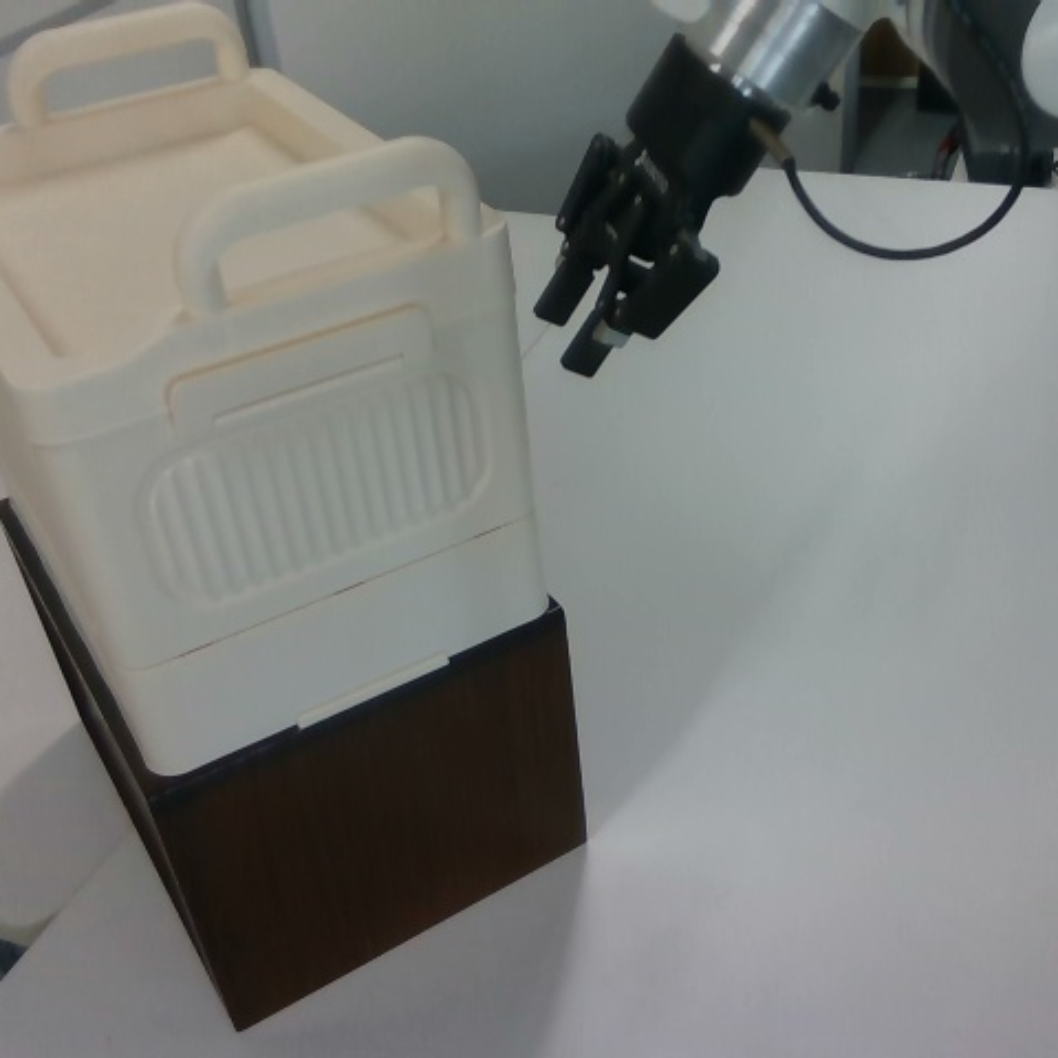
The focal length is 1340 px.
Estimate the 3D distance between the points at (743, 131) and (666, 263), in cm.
7.8
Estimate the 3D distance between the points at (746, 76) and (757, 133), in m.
0.035
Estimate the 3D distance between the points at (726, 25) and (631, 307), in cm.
14.7
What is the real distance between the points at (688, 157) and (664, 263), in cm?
5.5
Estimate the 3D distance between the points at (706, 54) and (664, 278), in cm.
11.4
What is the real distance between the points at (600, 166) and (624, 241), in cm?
7.4
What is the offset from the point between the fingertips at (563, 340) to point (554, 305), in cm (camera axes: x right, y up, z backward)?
-0.6, 2.3, -1.3
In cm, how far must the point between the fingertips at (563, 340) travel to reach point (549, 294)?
3.0
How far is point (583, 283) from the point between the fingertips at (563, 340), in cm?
3.8
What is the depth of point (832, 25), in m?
0.653
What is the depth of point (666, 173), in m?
0.714
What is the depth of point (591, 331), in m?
0.744
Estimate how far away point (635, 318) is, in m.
0.717
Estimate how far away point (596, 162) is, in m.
0.773
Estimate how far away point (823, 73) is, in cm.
67.3
